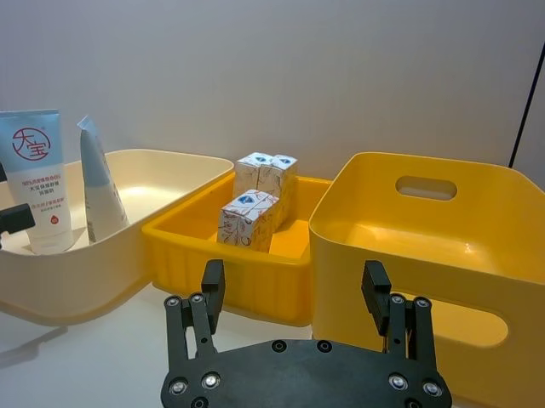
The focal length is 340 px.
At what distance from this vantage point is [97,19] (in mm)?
567

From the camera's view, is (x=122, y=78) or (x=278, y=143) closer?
(x=278, y=143)

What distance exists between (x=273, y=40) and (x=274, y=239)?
286 mm

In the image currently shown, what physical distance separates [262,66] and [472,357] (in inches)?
17.32

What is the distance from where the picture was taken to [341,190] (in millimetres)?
396

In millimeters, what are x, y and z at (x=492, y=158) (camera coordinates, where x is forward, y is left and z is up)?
(434, -286, 60)

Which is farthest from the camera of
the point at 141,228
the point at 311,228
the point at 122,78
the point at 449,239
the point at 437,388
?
the point at 122,78

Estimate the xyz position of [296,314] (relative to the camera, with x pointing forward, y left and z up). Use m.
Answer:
(0.320, -0.022, -0.107)

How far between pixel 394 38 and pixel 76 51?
1.810 ft

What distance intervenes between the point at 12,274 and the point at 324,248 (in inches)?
10.93

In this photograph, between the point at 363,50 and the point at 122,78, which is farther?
the point at 122,78

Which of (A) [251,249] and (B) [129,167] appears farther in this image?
(B) [129,167]

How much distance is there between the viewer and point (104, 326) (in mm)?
313

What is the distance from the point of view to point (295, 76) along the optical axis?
0.486m

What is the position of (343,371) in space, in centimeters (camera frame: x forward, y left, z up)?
(11.3, -2.4, -5.7)

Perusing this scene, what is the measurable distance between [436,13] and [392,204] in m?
0.251

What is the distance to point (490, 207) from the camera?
44.1 cm

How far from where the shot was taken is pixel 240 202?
322 mm

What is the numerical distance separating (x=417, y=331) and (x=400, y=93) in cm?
38.7

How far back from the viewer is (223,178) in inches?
19.53

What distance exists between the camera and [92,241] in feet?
1.200

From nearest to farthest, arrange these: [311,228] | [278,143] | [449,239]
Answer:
[311,228] < [449,239] < [278,143]

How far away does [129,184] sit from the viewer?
0.632 metres
